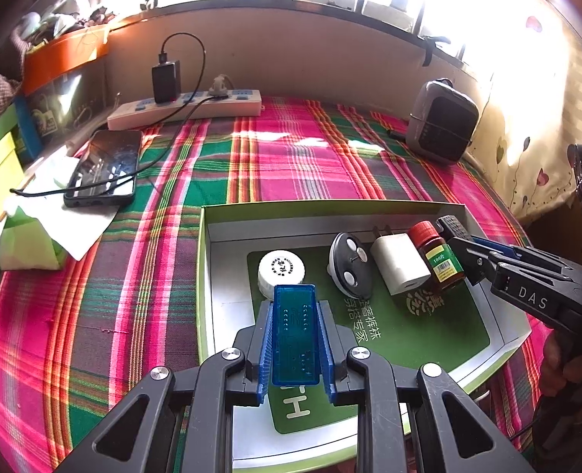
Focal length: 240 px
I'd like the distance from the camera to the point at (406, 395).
approx. 58 millimeters

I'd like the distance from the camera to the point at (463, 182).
approx. 316 millimeters

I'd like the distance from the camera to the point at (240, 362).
approx. 71 millimeters

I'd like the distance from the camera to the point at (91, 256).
approx. 137 millimeters

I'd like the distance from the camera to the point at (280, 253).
approx. 140 millimeters

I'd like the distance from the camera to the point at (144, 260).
approx. 145 millimeters

